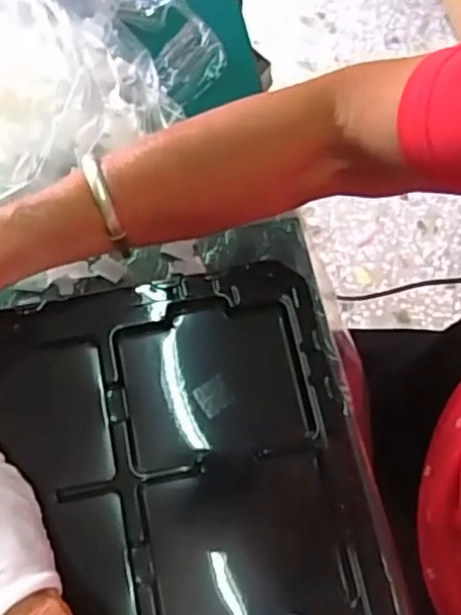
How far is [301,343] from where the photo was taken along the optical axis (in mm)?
371

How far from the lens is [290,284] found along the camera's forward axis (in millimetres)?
379

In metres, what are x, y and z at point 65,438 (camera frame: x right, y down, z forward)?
(-0.092, 0.072, 0.371)

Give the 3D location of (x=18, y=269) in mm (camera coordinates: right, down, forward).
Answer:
(-102, -19, 321)

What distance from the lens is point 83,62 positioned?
0.426 m

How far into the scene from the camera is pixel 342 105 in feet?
1.121

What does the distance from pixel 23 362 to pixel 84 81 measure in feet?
0.604

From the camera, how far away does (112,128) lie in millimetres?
423

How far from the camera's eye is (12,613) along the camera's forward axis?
280mm

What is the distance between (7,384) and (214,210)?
0.147 m

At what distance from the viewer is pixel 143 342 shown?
1.280ft

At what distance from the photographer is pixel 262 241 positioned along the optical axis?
45.4 cm

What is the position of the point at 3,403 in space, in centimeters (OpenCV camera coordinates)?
(-12.4, 5.2, 36.6)

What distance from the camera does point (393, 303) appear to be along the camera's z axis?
1221 mm

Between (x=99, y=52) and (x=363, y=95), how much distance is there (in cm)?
20.2
